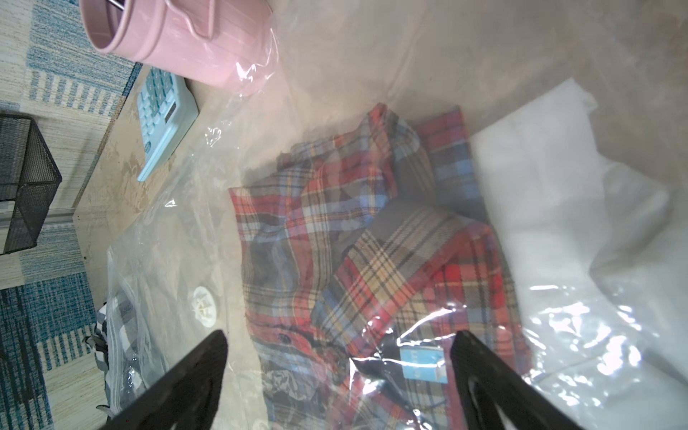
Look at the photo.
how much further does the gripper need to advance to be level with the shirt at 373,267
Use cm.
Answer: 6.4 centimeters forward.
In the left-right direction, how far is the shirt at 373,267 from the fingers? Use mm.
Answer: From here, 21 millimeters to the right.
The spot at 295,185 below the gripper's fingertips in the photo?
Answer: No.
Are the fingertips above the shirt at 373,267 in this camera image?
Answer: No.
